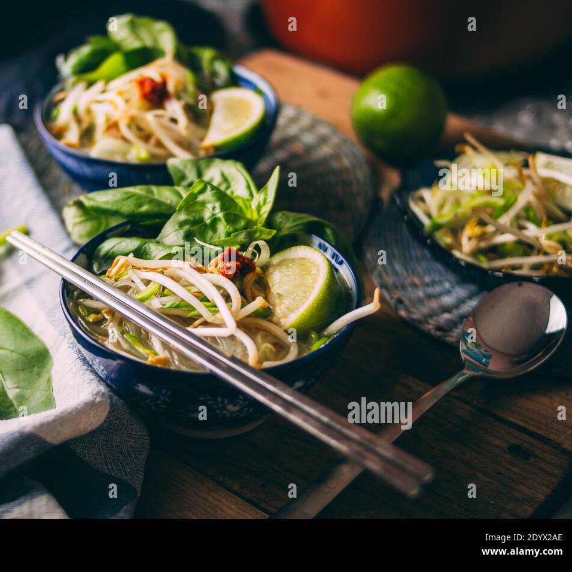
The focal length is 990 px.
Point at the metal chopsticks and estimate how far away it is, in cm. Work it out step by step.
Position in the image: (246, 377)
Edges: (9, 237), (420, 483)
Span in pixels = √((420 - 9)² + (483 - 237)²) = 479 px
Actual span ≈ 17.0 cm
Depth = focal length · actual span / span in pixels = 990 · 17.0 / 479 = 35.1 cm
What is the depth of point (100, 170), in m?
0.500
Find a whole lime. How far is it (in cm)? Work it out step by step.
Position in the image: (398, 113)
Edges: (390, 65), (407, 163)
Span in pixels = √((407 - 390)² + (163 - 65)²) = 99 px
Actual span ≈ 5.7 cm
Depth = focal length · actual span / span in pixels = 990 · 5.7 / 99 = 57.0 cm
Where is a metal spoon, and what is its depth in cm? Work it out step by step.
Position in the image: (484, 352)
Edges: (274, 517), (554, 295)
Span in pixels = √((554 - 274)² + (517 - 295)²) = 357 px
Actual span ≈ 15.8 cm
Depth = focal length · actual span / span in pixels = 990 · 15.8 / 357 = 43.8 cm
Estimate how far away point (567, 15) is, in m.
0.760
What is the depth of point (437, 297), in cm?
48.4
